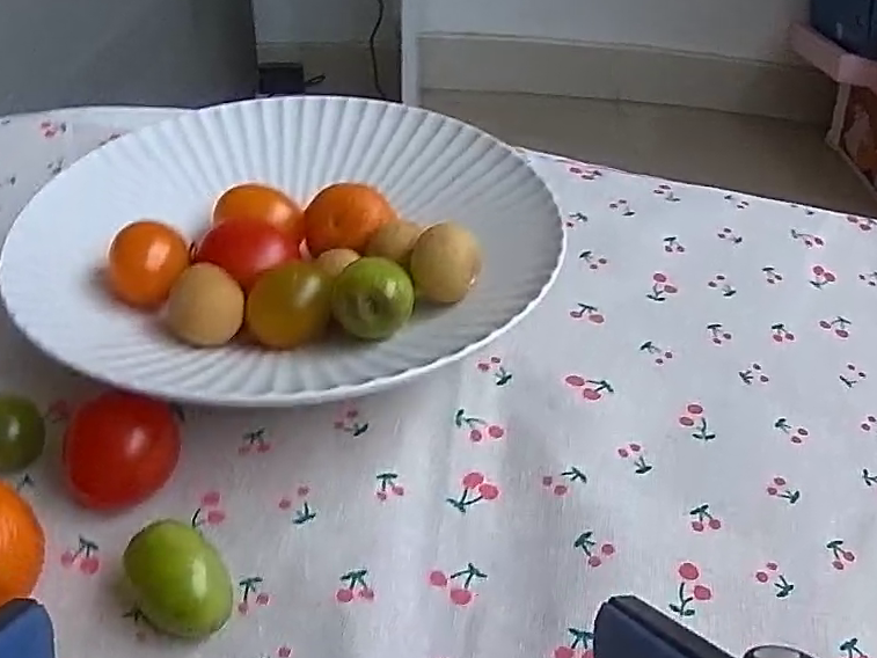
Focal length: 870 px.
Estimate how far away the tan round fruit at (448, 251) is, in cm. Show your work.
Physical size ≈ 2.7 cm
Endpoints: (432, 301), (458, 225)
Size in pixels = √((458 − 432)² + (301 − 225)²) = 80 px
Distance = focal length × physical size / size in pixels = 870 × 2.7 / 80 = 29.4 cm
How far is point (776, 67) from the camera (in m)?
1.184
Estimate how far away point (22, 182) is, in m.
0.438
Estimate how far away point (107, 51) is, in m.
0.690
